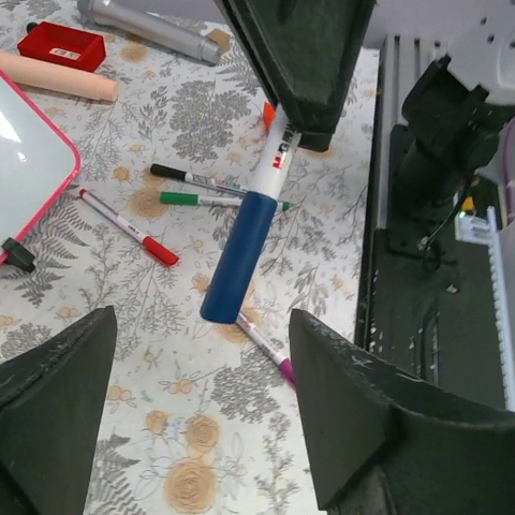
[request] Should you shift left or right to be lined up with the purple marker at pixel column 279, row 358?
[reply] right
[request] From the fingertips, how far forward (along the gripper axis) is the purple marker at pixel column 279, row 358? Roughly is fine.
[reply] approximately 116 mm
